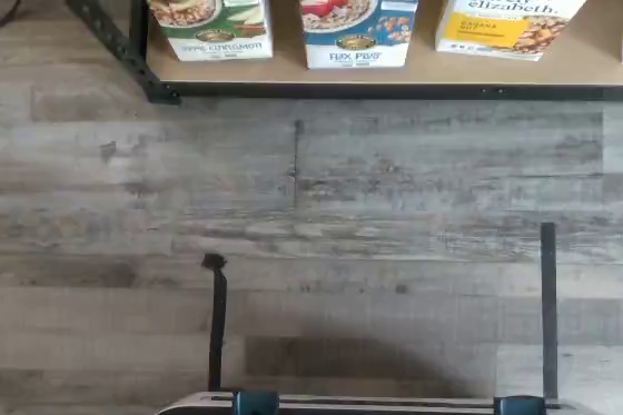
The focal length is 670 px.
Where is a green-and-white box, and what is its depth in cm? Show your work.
Location: (215, 29)
Endpoints: (161, 31), (270, 31)
Apparent span = 270 - 161 = 109 px
True span ≈ 13.2 cm
Depth = focal length × true span / apparent span = 670 × 13.2 / 109 = 81.1 cm
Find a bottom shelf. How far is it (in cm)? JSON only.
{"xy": [356, 77], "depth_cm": 89.2}
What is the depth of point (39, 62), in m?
1.03
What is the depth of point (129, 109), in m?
1.01
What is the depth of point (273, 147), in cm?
98.0
